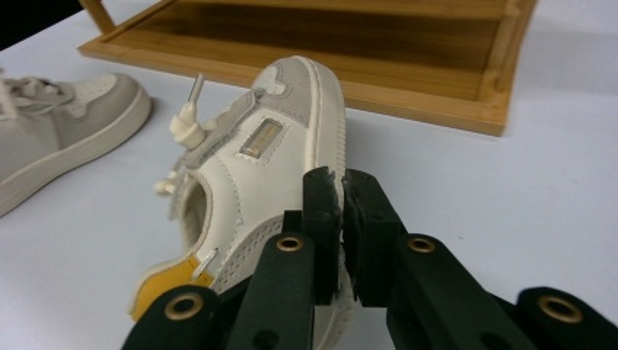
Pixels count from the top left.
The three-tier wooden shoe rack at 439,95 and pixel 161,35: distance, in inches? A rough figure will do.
13 inches
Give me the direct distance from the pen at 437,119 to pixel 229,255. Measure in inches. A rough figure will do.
pen not visible
